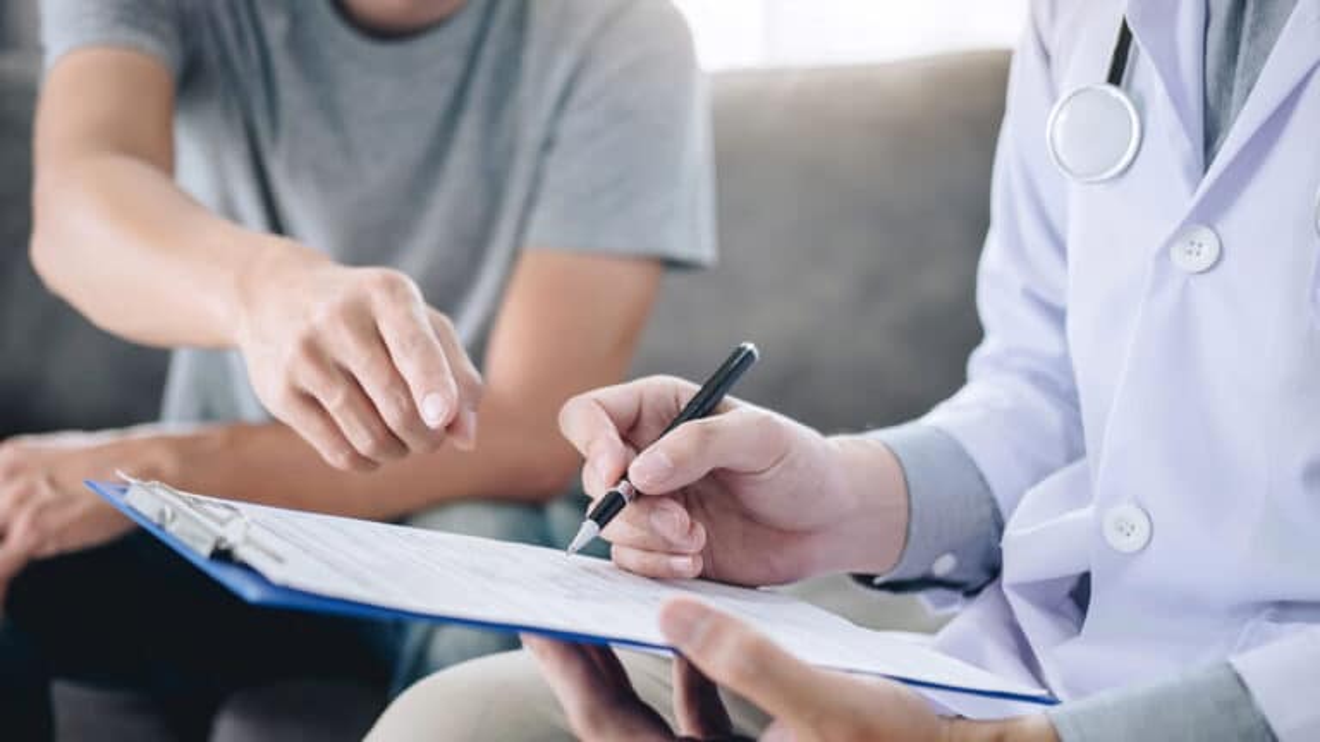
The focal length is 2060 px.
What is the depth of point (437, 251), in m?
1.362
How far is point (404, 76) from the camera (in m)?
1.364
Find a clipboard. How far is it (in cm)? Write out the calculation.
Pixel: (258, 548)
Endpoints: (93, 486), (1056, 699)
Size in pixels = sqrt((1056 - 93)**2 + (699 - 486)**2) = 986 px
True size ~ 34.0 cm
Depth = focal length * true size / size in pixels = 2060 * 34.0 / 986 = 71.0 cm
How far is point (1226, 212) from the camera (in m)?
0.854
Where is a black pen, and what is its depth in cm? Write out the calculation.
Pixel: (684, 416)
Endpoints: (569, 553), (753, 346)
Size in pixels = sqrt((753 - 569)**2 + (553 - 346)**2) = 277 px
True size ~ 12.0 cm
Depth = focal length * true size / size in pixels = 2060 * 12.0 / 277 = 89.2 cm
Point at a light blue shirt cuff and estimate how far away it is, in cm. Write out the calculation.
Pixel: (942, 516)
Endpoints: (927, 425), (954, 591)
Size in pixels = sqrt((954 - 927)**2 + (591 - 425)**2) = 168 px
True size ~ 8.0 cm
Depth = focal length * true size / size in pixels = 2060 * 8.0 / 168 = 98.1 cm
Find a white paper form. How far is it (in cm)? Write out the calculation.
Pixel: (561, 591)
Endpoints: (183, 495), (1042, 694)
Size in pixels = sqrt((1042 - 183)**2 + (694 - 495)**2) = 882 px
True size ~ 33.0 cm
Depth = focal length * true size / size in pixels = 2060 * 33.0 / 882 = 77.1 cm
